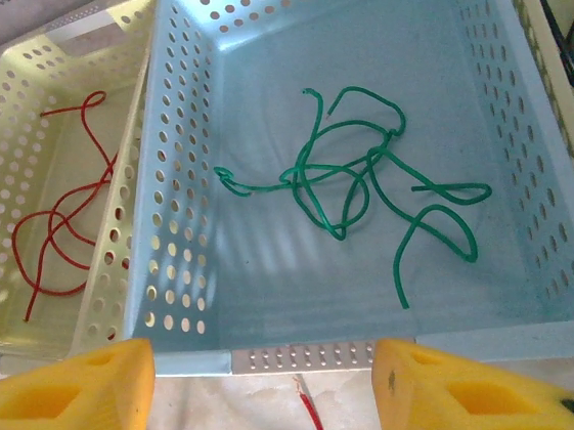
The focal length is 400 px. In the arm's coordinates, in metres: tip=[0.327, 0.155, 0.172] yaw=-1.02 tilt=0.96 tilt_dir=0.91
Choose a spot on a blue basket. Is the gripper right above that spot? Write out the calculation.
Blue basket: pixel (184, 111)
Where the gripper would land: (352, 370)
Gap right in the picture ≈ -0.116 m
Gap up in the picture ≈ 0.183 m
Picture right, in the arm's axes = (cos(yaw), sin(yaw)) = (cos(-1.02), sin(-1.02)) = (0.523, -0.852)
Picture up, in the arm's axes = (-sin(yaw), cos(yaw)) = (0.852, 0.523)
Move = gap right × picture right + gap up × picture up = -0.116 × (0.523, -0.852) + 0.183 × (0.852, 0.523) = (0.095, 0.195) m
Goal = tip + move = (0.327, 0.155) + (0.095, 0.195) = (0.422, 0.350) m
Length of the move = √(0.095² + 0.195²) = 0.217 m
Lined up (within 0.02 m)? 0.217 ≥ 0.02, so no
